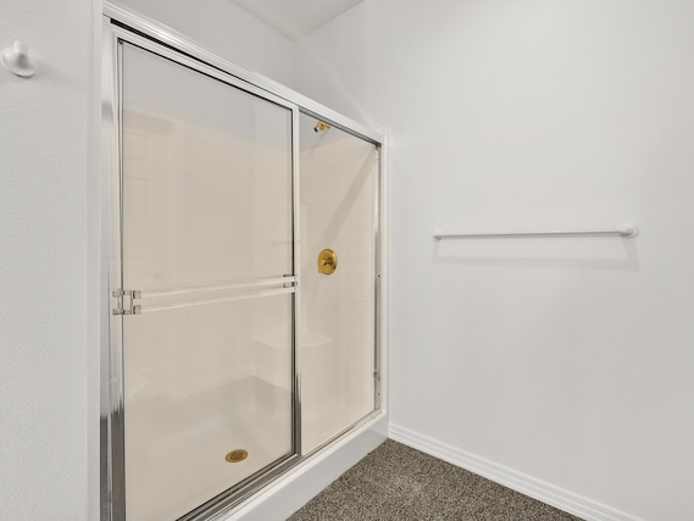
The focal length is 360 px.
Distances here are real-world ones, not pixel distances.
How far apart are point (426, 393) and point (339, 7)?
7.02 feet

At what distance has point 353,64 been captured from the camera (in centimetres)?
204

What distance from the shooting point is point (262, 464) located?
1349mm

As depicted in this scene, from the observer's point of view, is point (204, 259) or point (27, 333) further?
point (204, 259)

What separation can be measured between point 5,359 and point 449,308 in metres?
1.54

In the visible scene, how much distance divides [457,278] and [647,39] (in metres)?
1.06

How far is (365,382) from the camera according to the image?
6.27 ft

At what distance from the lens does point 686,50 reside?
118cm

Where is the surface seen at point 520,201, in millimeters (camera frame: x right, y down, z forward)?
(713, -241, 1505)

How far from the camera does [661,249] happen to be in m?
1.23

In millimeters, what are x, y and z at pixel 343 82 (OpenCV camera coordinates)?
(-23, -1033, 2098)

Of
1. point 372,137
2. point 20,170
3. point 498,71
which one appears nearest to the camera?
point 20,170

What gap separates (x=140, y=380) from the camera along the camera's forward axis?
104cm

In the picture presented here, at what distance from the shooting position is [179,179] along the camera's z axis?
44.8 inches

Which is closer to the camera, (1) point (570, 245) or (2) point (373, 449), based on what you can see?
(1) point (570, 245)

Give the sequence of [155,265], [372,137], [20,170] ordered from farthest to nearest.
[372,137] → [155,265] → [20,170]

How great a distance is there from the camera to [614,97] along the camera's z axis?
51.3 inches

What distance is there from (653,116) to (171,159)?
1591mm

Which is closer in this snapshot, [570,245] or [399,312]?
[570,245]

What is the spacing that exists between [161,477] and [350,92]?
1975 mm

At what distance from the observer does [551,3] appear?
4.65 ft

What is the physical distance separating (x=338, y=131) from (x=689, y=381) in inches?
63.6

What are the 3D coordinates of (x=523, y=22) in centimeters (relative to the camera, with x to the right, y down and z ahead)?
(72, -97, 148)
